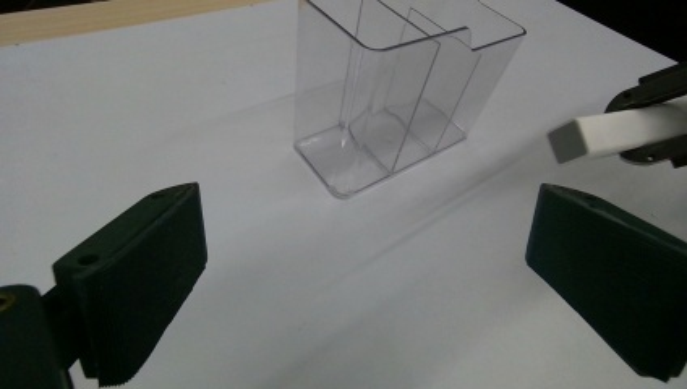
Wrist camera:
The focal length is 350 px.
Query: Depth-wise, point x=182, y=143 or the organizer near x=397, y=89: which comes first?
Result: the organizer near x=397, y=89
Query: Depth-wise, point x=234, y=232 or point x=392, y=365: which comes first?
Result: point x=392, y=365
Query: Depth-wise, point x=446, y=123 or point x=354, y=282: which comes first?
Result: point x=354, y=282
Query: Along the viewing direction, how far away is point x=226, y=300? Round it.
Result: 0.17 meters
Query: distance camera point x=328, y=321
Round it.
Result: 0.17 meters
